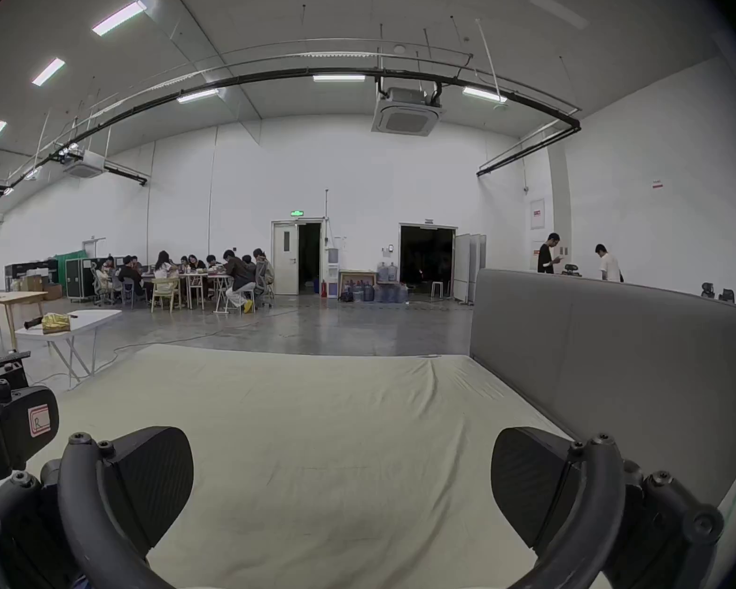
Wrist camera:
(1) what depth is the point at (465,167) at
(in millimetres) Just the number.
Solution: 7091
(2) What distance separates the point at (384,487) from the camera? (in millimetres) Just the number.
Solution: 535
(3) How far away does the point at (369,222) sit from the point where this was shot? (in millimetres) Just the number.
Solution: 7096
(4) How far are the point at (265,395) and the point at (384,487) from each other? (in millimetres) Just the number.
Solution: 608
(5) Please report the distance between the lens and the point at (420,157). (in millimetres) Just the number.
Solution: 6979
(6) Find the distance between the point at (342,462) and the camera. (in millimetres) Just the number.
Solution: 620
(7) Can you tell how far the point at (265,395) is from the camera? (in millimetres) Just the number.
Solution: 942
